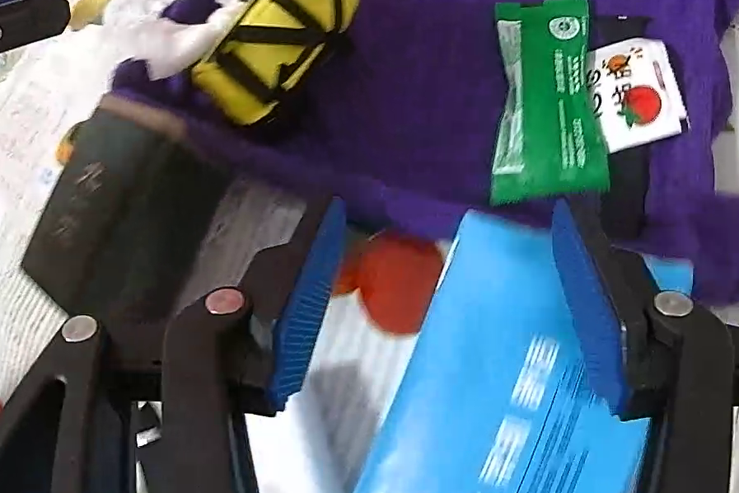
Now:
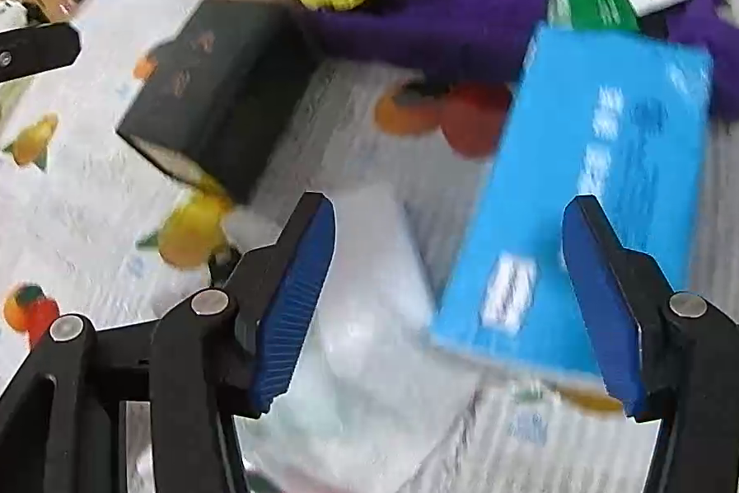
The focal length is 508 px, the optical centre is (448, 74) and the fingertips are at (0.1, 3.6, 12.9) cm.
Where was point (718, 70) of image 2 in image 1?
[704, 256]
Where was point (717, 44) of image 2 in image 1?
[706, 222]
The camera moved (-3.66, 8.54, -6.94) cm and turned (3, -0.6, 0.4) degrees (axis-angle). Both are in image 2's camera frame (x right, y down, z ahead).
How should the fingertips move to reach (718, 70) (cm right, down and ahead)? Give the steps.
Same point in image 1: (704, 256)
Lens distortion: too large to triangulate
Depth ≈ 23.9 cm
Right of the camera ≈ 14.1 cm
Down from the camera ≈ -0.2 cm
Offset = (right, down, depth) - fingertips = (14.1, -0.2, 23.9) - (0.1, 3.6, 12.9) = (14.0, -3.8, 11.0) cm
Would the fingertips close on that exact spot? no
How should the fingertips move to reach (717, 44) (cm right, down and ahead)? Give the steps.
Same point in image 1: (706, 222)
Lens distortion: too large to triangulate
Depth ≈ 24.1 cm
Right of the camera ≈ 14.2 cm
Down from the camera ≈ -1.6 cm
Offset = (right, down, depth) - fingertips = (14.2, -1.6, 24.1) - (0.1, 3.6, 12.9) = (14.1, -5.2, 11.2) cm
Would the fingertips close on that exact spot? no
